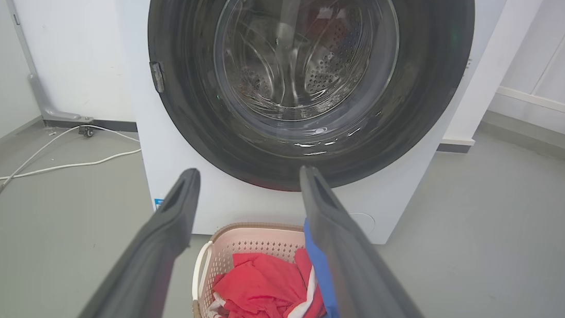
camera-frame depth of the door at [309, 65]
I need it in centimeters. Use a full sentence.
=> In camera coordinates, the door at [309, 65] has a depth of 46.9 cm.
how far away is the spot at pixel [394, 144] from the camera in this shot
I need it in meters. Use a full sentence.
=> The spot at pixel [394, 144] appears at a camera distance of 0.469 m.
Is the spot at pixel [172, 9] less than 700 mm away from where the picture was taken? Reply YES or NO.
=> YES
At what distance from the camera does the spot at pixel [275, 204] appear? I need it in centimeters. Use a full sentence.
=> The camera sees the spot at pixel [275, 204] at a depth of 59.3 cm.
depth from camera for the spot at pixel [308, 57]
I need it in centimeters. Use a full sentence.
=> The spot at pixel [308, 57] has a depth from the camera of 45.8 cm.
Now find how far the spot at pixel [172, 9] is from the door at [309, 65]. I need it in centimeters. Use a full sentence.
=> The door at [309, 65] and the spot at pixel [172, 9] sit about 24.4 cm from each other.
